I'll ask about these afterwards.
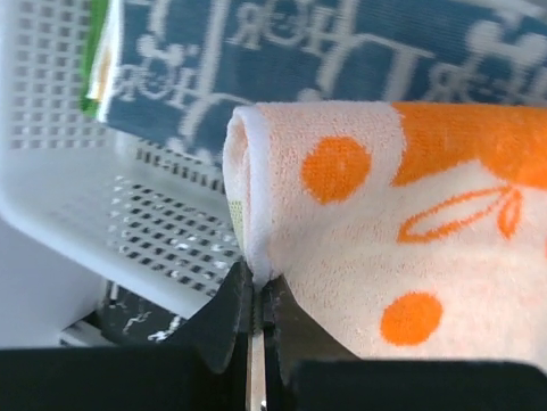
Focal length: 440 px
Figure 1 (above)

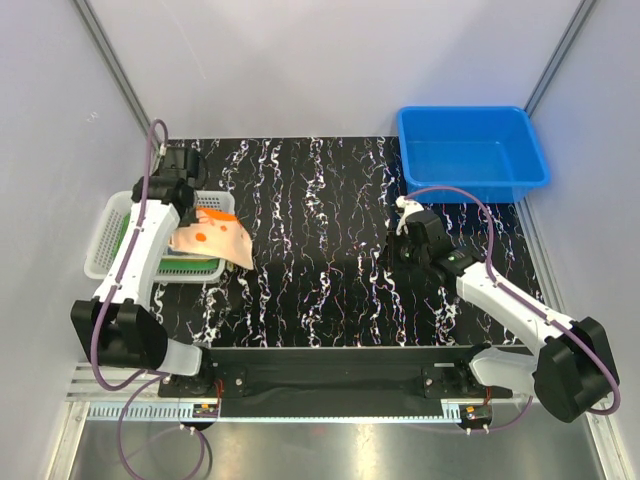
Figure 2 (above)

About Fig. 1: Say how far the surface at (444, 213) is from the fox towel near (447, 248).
About 1.6 cm

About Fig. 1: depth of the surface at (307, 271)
About 13.6 cm

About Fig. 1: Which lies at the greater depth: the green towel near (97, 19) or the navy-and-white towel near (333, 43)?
The green towel

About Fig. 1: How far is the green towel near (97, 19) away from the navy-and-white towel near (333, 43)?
About 18.5 cm

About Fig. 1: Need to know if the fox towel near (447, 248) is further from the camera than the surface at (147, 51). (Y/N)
N

